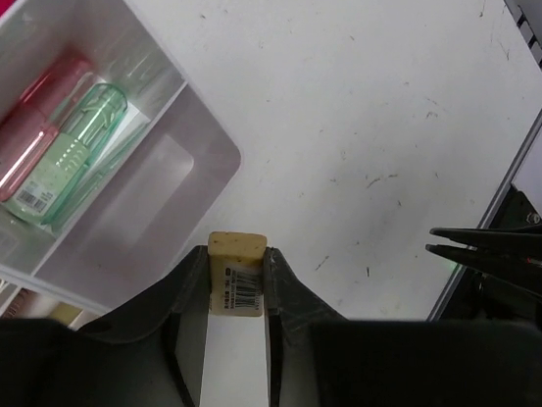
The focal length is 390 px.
Camera-to-point (x=459, y=37) range? Tell me briefly.
Answer: 35.7 cm, roughly.
How far does the camera sit from point (x=194, y=268)? Tell me briefly.
Answer: That's 11.7 cm.
Between the beige eraser at (x=237, y=275) and point (x=252, y=205), how far is it? Tell me briefly.
Answer: It comes to 13.4 cm.
Could you estimate how far the white divided containers at (x=142, y=210) is from the camera? Tell me briefly.
Answer: Roughly 23.3 cm from the viewpoint.
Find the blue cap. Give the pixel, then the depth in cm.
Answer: I can't tell, because I don't see any blue cap.
